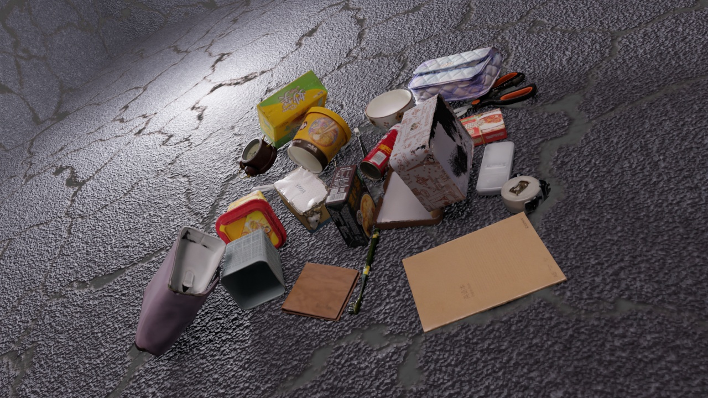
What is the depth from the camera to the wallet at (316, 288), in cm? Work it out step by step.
Opposite edges: (282, 309), (359, 272)
Actual size parallel to the image plane ~ 14.5 cm
Size in pixels = sqrt((359 - 282)**2 + (309 - 272)**2) = 85 px
Focal length ~ 510 px
Distance from the camera = focal length * actual size / size in pixels = 510 * 14.5 / 85 = 87.0 cm
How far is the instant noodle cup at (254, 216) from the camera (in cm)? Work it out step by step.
Opposite edges: (215, 227), (284, 227)
Actual size parallel to the image plane ~ 14.0 cm
Size in pixels = 284 - 215 = 69 px
Distance from the camera = focal length * actual size / size in pixels = 510 * 14.0 / 69 = 103.5 cm
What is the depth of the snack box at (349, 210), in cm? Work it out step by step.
Opposite edges: (334, 172), (368, 242)
Actual size parallel to the image plane ~ 14.4 cm
Size in pixels = sqrt((368 - 334)**2 + (242 - 172)**2) = 78 px
Distance from the camera = focal length * actual size / size in pixels = 510 * 14.4 / 78 = 94.2 cm
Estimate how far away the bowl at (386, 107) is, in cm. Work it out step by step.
Opposite edges: (369, 121), (411, 93)
Actual size parallel to the image plane ~ 11.6 cm
Size in pixels = sqrt((411 - 369)**2 + (121 - 93)**2) = 50 px
Distance from the camera = focal length * actual size / size in pixels = 510 * 11.6 / 50 = 118.3 cm
